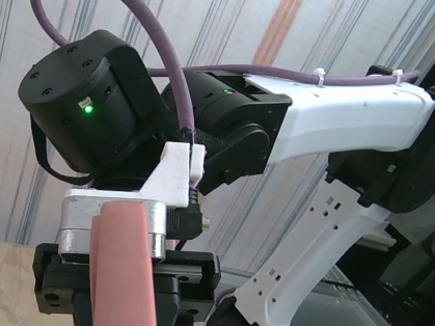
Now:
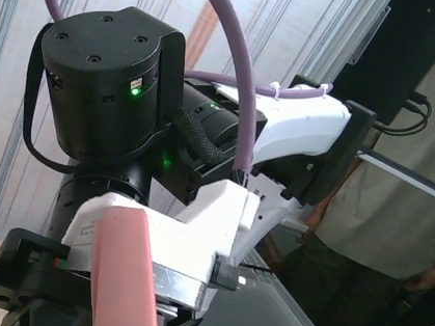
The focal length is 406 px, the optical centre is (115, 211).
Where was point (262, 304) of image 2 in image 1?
[347, 324]
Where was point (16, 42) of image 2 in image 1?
hidden
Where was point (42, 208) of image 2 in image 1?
hidden
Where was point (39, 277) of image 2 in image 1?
moved
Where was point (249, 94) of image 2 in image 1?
moved
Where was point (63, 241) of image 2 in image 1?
moved
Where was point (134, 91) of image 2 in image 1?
moved
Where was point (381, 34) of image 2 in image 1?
out of view
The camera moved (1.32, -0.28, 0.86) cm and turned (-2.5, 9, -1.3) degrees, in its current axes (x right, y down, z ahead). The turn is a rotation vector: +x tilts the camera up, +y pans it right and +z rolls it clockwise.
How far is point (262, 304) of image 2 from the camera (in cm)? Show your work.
Match in image 1: (347, 324)
Lens distortion: small
Corrected for the turn = (347, 324) rotated by (2.5, -9, 1.3) degrees = (265, 302)
Parallax in x = 265 − 262 = 3 px, too small to triangulate
Estimated depth ≈ 93.2 cm
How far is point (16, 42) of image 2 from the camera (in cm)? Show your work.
Match in image 1: hidden, so can't triangulate
Estimated depth ≈ 61.0 cm
